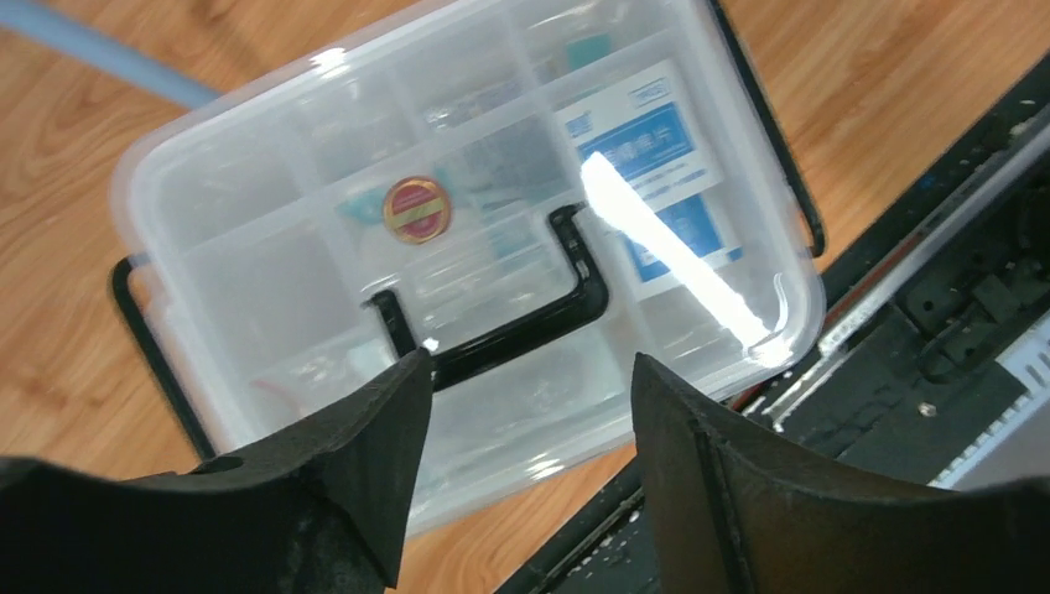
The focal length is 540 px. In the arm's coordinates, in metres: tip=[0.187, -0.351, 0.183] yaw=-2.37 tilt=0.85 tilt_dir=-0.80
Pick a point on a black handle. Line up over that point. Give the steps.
Black handle: at (541, 327)
Going straight down, the gripper lands at: (528, 349)
Error right in the picture ≈ 0.004 m
Error up in the picture ≈ 0.007 m
Picture right, in the arm's axes = (cos(yaw), sin(yaw)) = (cos(-2.37), sin(-2.37)) = (-0.717, -0.697)
Picture up, in the arm's axes = (-sin(yaw), cos(yaw)) = (0.697, -0.717)
Move = error right * picture right + error up * picture up = 0.004 * (-0.717, -0.697) + 0.007 * (0.697, -0.717) = (0.002, -0.008) m
New position = tip + move = (0.187, -0.351) + (0.002, -0.008) = (0.189, -0.359) m
Distance to move = sqrt(0.002^2 + (-0.008)^2) = 0.008 m
Lined up already (within 0.02 m)? 0.008 < 0.02, so yes
